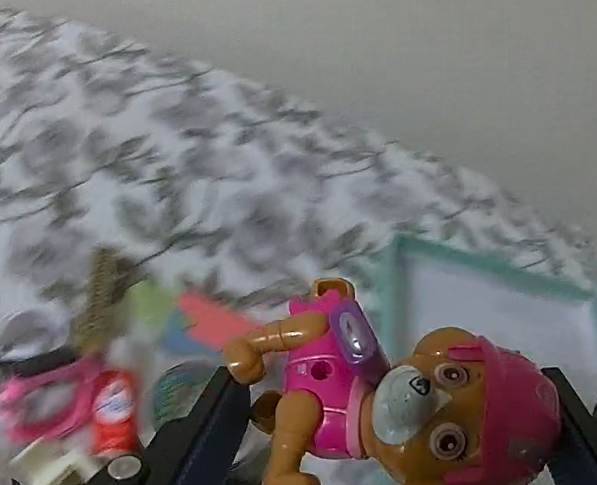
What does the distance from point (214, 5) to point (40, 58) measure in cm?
20.5

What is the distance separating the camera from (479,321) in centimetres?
37.3

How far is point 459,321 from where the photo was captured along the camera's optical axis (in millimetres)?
366

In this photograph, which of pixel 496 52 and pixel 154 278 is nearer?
pixel 154 278

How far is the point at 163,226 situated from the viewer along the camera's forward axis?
35.3 cm

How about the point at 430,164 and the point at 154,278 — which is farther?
the point at 430,164

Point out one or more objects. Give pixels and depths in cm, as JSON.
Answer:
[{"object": "red bottle", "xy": [114, 407], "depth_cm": 24.2}]

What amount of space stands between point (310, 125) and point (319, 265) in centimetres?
17.9

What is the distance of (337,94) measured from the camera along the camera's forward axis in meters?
0.510

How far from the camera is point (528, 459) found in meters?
0.076

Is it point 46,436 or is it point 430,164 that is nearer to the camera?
point 46,436

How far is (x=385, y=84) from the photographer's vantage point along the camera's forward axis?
0.488 m

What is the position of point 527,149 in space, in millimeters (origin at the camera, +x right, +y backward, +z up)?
(266, -495, 112)

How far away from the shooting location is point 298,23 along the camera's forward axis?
46.5cm

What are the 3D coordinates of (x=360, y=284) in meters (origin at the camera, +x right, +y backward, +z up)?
(0.049, -0.368, -0.034)

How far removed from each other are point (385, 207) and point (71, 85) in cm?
34.4

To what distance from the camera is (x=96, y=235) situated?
330 mm

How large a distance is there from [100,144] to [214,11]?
0.206 metres
